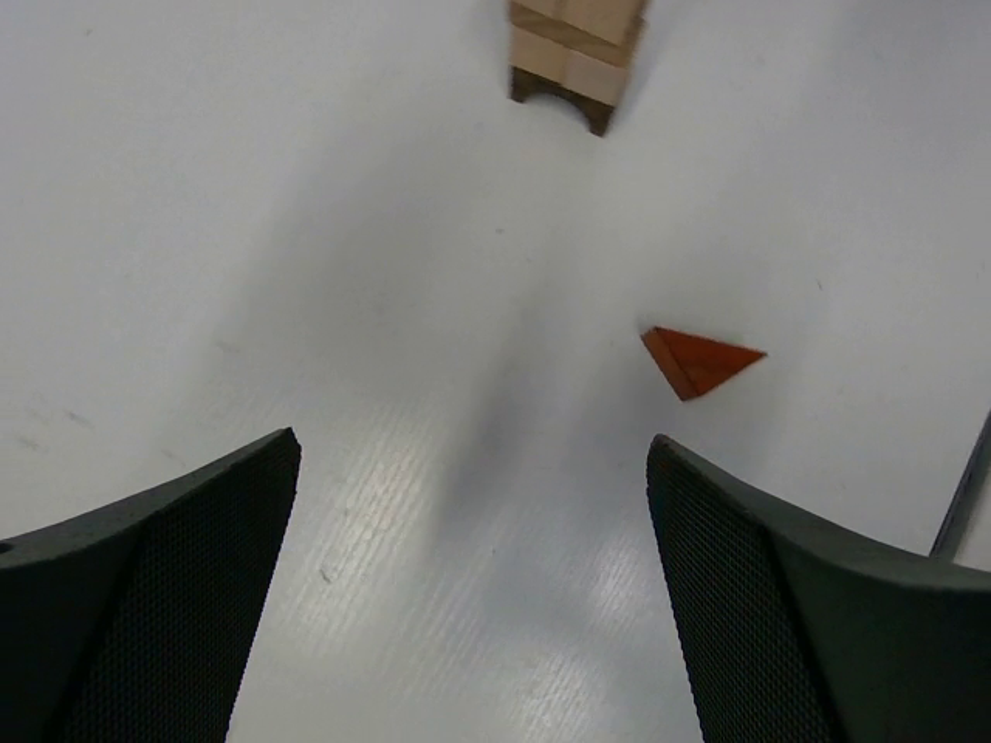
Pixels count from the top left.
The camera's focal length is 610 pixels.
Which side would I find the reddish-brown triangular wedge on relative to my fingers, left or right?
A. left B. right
B
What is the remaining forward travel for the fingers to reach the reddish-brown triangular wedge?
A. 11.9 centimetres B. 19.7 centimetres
A
